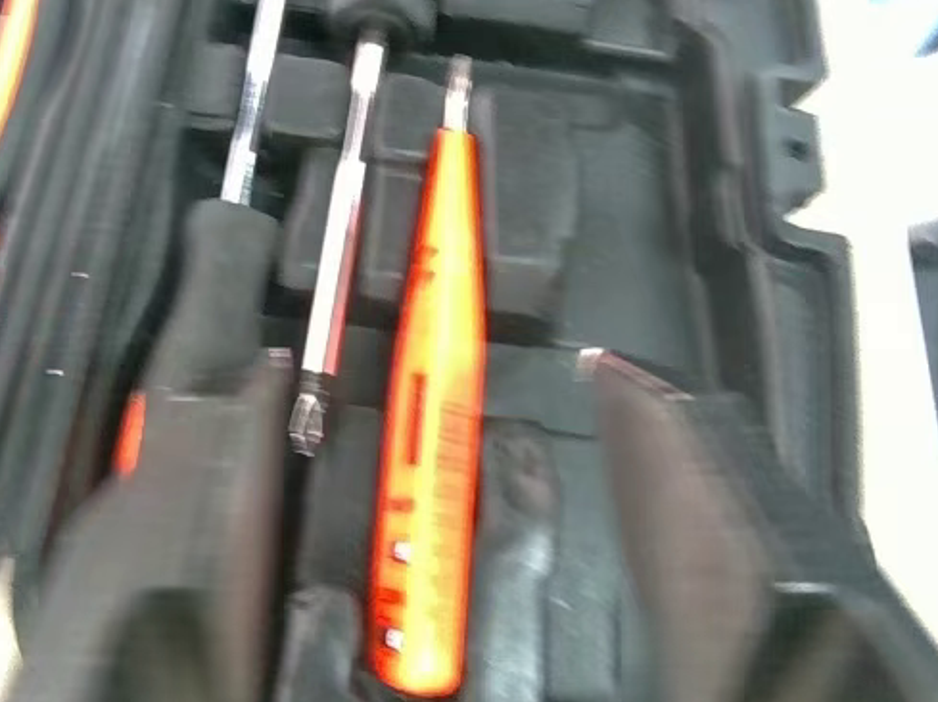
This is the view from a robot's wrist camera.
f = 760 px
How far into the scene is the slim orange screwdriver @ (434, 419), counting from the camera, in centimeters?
13.2 cm

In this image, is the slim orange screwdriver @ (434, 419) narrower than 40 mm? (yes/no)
Yes

